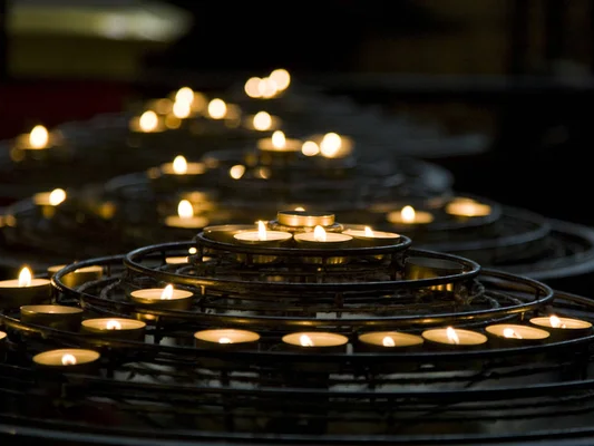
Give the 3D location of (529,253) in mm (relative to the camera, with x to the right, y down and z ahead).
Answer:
(824, 108, 7772)

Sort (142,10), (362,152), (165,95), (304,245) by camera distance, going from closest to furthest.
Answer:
(304,245) → (362,152) → (142,10) → (165,95)

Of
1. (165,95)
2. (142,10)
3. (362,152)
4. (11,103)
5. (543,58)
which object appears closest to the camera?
(362,152)

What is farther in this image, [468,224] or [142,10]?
[142,10]

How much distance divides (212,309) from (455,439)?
1706 mm

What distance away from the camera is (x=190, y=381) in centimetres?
428

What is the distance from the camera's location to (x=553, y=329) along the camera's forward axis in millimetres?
4577

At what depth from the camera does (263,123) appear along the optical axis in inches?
456

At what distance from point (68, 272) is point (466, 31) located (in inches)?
1074

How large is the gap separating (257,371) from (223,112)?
7660mm

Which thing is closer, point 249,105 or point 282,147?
point 282,147

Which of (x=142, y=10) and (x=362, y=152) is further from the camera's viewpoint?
(x=142, y=10)

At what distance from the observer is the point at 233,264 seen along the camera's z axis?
5.08 meters

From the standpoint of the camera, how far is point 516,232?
866 cm

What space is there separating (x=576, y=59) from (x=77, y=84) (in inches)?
647

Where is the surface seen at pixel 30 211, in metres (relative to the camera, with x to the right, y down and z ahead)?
(-1.09, -0.05, 8.95)

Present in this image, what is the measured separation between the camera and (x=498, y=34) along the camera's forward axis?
31.6m

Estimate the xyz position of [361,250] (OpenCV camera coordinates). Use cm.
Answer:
(14, 6, 468)

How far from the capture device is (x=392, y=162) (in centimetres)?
1129

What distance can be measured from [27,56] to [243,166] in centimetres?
1030

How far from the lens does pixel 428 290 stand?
16.0ft

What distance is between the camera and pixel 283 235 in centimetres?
511

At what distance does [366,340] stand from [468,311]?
1.93ft
